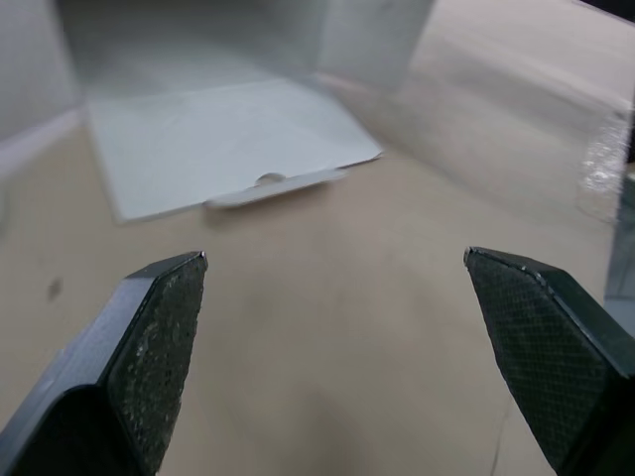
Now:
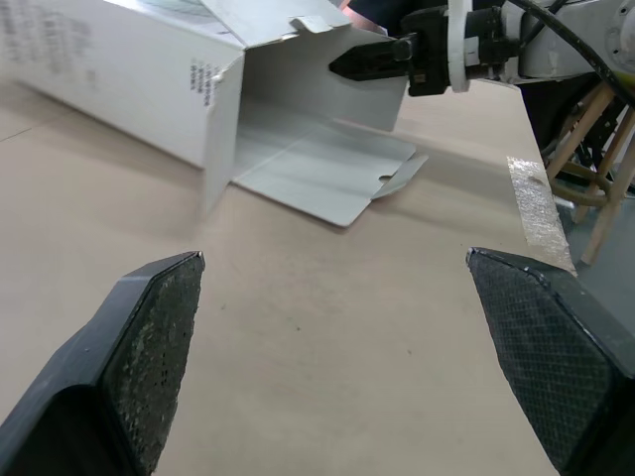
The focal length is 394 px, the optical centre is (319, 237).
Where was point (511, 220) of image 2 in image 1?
[580, 138]
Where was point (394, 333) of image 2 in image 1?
[447, 184]
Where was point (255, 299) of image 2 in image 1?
[346, 136]
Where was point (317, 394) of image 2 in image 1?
[380, 201]
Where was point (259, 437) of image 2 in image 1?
[337, 212]
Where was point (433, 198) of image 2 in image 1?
[512, 104]
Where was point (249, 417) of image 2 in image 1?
[332, 200]
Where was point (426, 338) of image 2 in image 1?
[472, 193]
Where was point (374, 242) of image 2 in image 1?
[449, 122]
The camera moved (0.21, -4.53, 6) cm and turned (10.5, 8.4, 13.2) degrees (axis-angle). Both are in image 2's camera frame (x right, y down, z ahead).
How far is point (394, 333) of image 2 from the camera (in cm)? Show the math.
Same point in image 1: (447, 184)
Lens distortion: small
Without the rotation = (447, 184) rotated by (-10.5, -8.4, -13.2) degrees = (378, 237)
Parallax in y = 237 - 333 = -96 px
Pixels from centre = 237 - 237 = 0 px
Depth = (focal length · move down - pixels from centre · move ahead) / parallax = (394 · (-4.53) - 0 · 6) / (-96) = (-1784.82 - 0) / (-96) = -1784.82 / (-96) = 18.6 cm
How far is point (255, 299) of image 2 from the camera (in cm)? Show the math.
Same point in image 1: (346, 136)
Lens distortion: small
Without the rotation = (346, 136) rotated by (-10.5, -8.4, -13.2) degrees = (273, 213)
Parallax in y = 213 - 299 = -86 px
Pixels from centre = 213 - 237 = -24 px
Depth = (focal length · move down - pixels from centre · move ahead) / parallax = (394 · (-4.53) - (-24) · 6) / (-86) = (-1784.82 - (-144)) / (-86) = -1640.82 / (-86) = 19.1 cm
